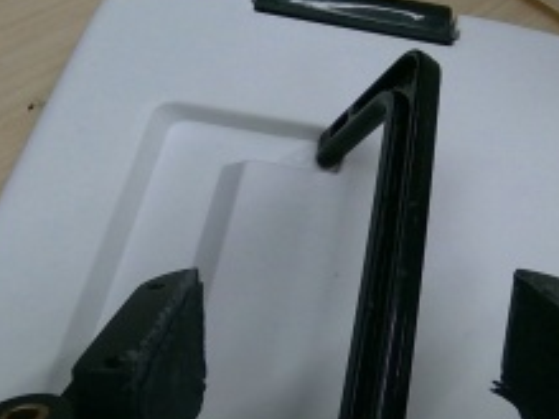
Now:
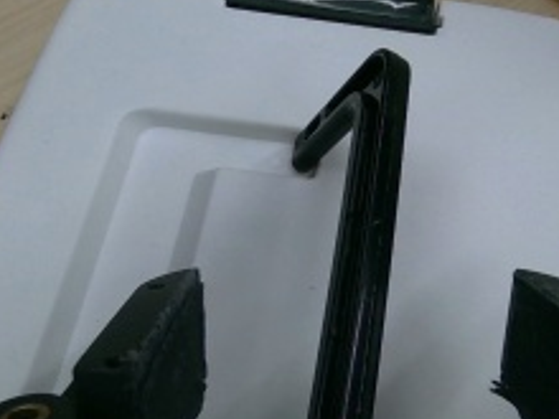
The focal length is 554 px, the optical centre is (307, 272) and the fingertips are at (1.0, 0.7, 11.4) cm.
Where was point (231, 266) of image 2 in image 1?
[259, 254]
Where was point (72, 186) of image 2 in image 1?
[103, 173]
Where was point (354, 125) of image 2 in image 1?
[386, 119]
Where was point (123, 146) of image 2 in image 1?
[153, 137]
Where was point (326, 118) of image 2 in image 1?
[354, 114]
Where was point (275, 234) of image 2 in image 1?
[301, 225]
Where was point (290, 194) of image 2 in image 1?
[316, 187]
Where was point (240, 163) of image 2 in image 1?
[266, 157]
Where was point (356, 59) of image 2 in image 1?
[383, 62]
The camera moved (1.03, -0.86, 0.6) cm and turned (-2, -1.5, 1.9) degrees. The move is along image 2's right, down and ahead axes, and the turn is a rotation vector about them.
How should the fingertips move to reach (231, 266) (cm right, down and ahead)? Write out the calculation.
In image 1: (259, 254)
Lens distortion: small
With the camera's turn undone = (259, 254) rotated by (2, 1.5, -1.9) degrees = (273, 236)
Disparity in x = 273 - 231 = 42 px
Pixels from centre = 273 - 307 = -34 px
Depth = (focal length * move right - pixels from centre * move ahead) / disparity = (554 * 1.03 - (-34) * 0.6) / 42 = (570.62 - (-20.4)) / 42 = 591.02 / 42 = 14.1 cm
Right of the camera = (x - centre x) * depth / focal length = (231 - 307) * 14.1 / 554 = -1.9 cm
Down from the camera = (y - centre y) * depth / focal length = (266 - 272) * 14.1 / 554 = -0.2 cm
Offset = (right, down, depth) - fingertips = (-1.9, -0.2, 14.1) - (1.0, 0.7, 11.4) = (-2.9, -0.9, 2.7) cm
Would closing now pinch that exact spot? no
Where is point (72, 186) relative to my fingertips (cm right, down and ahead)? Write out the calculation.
In image 1: (103, 173)
Lens distortion: small
With the camera's turn undone = (103, 173) rotated by (2, 1.5, -1.9) degrees = (115, 161)
Disparity in x = 115 - 72 = 43 px
Pixels from centre = 115 - 307 = -192 px
Depth = (focal length * move right - pixels from centre * move ahead) / disparity = (554 * 1.03 - (-192) * 0.6) / 43 = (570.62 - (-115.2)) / 43 = 685.82 / 43 = 15.9 cm
Right of the camera = (x - centre x) * depth / focal length = (72 - 307) * 15.9 / 554 = -6.7 cm
Down from the camera = (y - centre y) * depth / focal length = (186 - 272) * 15.9 / 554 = -2.5 cm
Offset = (right, down, depth) - fingertips = (-6.7, -2.5, 15.9) - (1.0, 0.7, 11.4) = (-7.7, -3.2, 4.5) cm
Would closing now pinch that exact spot? no
